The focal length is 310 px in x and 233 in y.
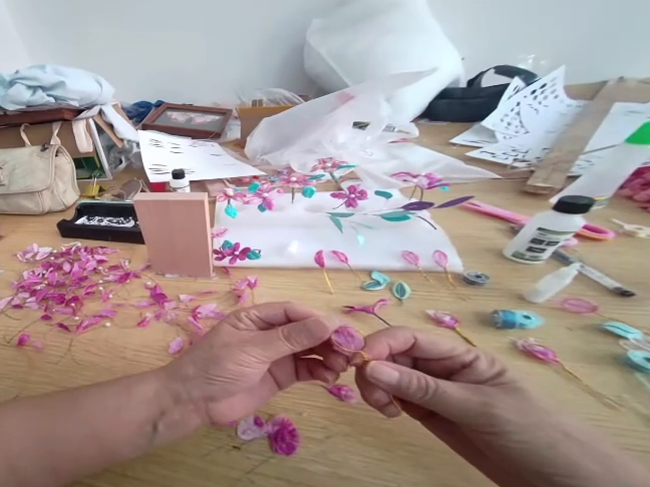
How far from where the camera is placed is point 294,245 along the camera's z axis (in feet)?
1.433

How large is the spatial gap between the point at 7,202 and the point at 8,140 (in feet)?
0.608

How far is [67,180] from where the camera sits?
0.455m

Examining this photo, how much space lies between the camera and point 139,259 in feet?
1.290

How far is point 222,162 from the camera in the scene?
65.3 cm

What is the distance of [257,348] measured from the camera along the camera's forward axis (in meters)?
0.200

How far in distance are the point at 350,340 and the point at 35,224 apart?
1.767 feet

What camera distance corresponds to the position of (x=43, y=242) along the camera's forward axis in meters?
0.381

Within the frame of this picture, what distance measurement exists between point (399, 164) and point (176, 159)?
0.403 metres

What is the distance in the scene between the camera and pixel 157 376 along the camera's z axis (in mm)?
182

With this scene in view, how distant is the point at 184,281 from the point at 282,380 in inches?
7.78

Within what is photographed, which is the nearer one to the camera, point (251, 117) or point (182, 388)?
point (182, 388)

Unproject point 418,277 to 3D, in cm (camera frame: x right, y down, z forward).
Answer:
(8.8, 4.8, 44.6)

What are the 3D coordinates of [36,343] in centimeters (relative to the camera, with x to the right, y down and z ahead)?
(-27.9, 15.1, 25.0)

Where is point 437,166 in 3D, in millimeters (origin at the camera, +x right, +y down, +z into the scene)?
(169, -177, 705)

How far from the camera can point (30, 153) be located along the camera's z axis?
384mm

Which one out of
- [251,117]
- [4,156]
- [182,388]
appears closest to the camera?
[182,388]

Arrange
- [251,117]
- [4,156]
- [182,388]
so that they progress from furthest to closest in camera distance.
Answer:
1. [251,117]
2. [4,156]
3. [182,388]

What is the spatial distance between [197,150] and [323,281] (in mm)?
502

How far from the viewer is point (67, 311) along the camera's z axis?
289mm

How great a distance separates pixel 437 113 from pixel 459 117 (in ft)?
0.141

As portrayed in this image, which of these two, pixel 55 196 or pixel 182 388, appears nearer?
pixel 182 388
